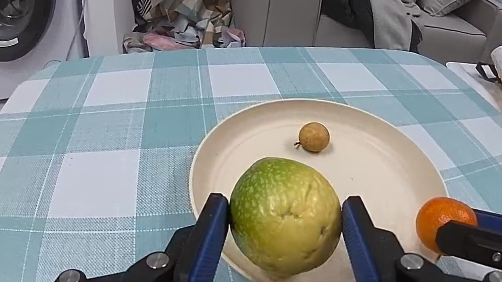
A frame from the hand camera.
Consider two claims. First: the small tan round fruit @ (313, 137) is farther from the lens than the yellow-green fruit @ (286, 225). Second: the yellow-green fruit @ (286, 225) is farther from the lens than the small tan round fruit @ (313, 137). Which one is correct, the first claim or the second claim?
The first claim
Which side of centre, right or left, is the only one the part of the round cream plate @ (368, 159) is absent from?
Left
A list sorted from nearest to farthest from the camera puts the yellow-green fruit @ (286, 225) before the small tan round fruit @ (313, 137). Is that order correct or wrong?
Correct
